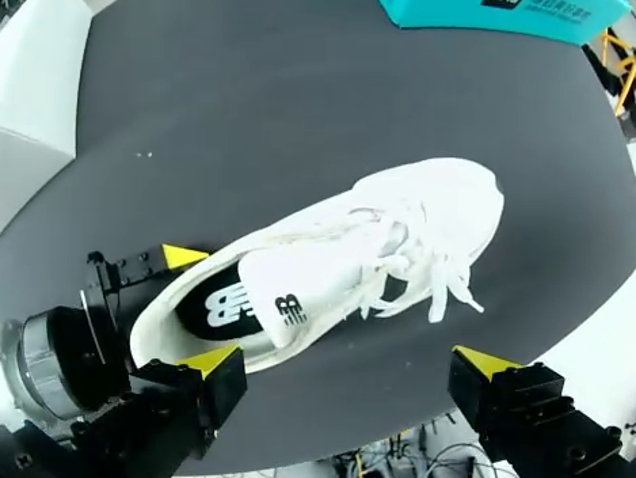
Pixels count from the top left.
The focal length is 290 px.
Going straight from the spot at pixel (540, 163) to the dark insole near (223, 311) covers 0.35 m.
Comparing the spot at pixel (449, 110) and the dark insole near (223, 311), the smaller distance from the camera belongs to the dark insole near (223, 311).
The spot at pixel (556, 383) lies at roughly 0.06 m from the camera.
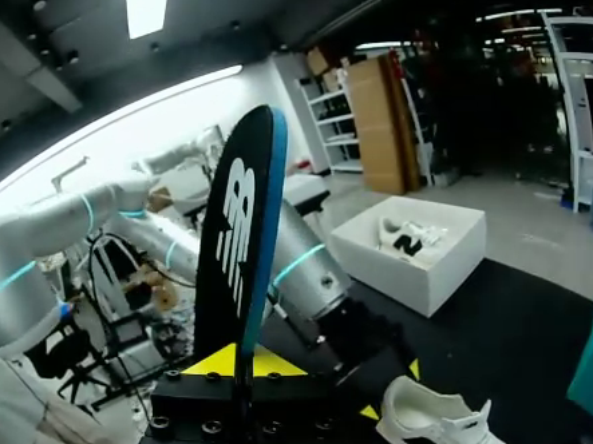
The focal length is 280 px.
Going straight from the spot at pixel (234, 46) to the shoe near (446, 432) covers 5.42 m.
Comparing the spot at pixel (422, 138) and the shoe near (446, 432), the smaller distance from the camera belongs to the shoe near (446, 432).
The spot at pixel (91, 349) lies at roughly 1.38 m from the camera.
